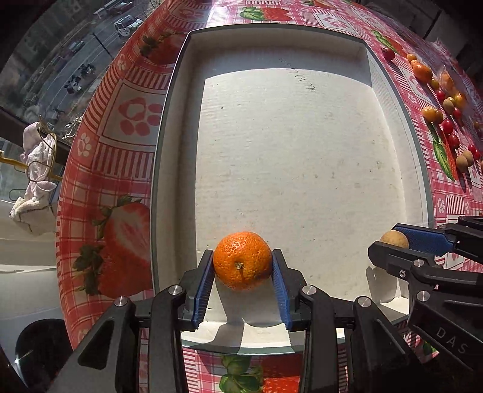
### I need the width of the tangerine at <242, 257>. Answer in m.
0.035 m wide.

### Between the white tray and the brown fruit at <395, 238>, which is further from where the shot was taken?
My answer is the white tray.

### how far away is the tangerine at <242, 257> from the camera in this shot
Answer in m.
About 0.101 m from the camera.

